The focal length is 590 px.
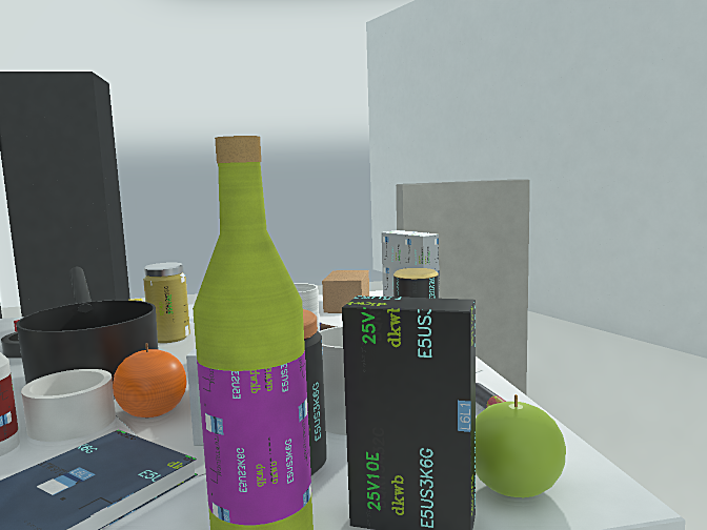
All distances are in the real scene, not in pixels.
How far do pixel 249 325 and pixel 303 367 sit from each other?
5.9 cm

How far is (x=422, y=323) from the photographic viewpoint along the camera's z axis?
417 millimetres

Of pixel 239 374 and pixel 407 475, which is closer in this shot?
pixel 239 374

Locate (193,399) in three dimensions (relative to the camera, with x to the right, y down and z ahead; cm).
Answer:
(-16.2, 13.6, 59.5)

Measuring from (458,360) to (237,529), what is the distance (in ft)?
0.629

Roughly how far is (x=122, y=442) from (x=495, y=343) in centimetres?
220.1

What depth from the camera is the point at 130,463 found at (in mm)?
538

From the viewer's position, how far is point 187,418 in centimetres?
67.3

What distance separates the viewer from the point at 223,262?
1.274 ft

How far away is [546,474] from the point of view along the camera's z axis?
1.530ft

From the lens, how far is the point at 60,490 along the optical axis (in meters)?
0.495

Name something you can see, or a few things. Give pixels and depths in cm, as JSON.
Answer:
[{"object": "pot", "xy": [85, 343], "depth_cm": 70.9}, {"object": "jar", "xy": [168, 300], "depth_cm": 95.6}, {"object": "bottle", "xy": [251, 362], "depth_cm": 38.3}]

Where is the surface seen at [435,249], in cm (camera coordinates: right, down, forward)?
(13.3, -2.4, 95.8)

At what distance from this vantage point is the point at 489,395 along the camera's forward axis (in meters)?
0.661

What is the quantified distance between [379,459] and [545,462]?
133 millimetres

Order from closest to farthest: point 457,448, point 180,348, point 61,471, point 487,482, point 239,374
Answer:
point 239,374 < point 457,448 < point 487,482 < point 61,471 < point 180,348

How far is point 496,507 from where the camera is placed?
0.482 metres
